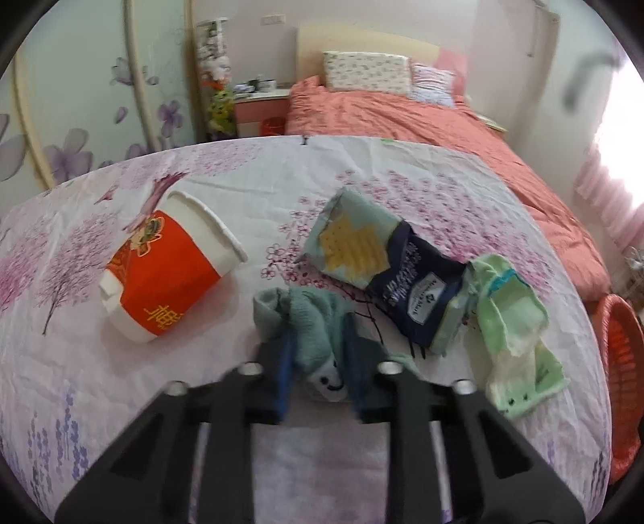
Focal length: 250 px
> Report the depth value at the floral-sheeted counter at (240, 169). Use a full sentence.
The range from the camera to the floral-sheeted counter at (240, 169) is 23.2 centimetres.
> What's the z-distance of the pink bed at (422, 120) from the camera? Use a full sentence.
From where the picture was taken, the pink bed at (422, 120) is about 113.9 centimetres away.
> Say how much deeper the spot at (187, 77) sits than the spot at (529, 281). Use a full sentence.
The spot at (187, 77) is more remote from the camera than the spot at (529, 281) by 112.7 centimetres.
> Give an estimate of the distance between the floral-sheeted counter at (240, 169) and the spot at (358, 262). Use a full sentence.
Between the floral-sheeted counter at (240, 169) and the spot at (358, 262), the distance is 17.3 centimetres.
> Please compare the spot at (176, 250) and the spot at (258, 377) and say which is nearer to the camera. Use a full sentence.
Checking the spot at (176, 250) against the spot at (258, 377), the one with less depth is the spot at (258, 377).
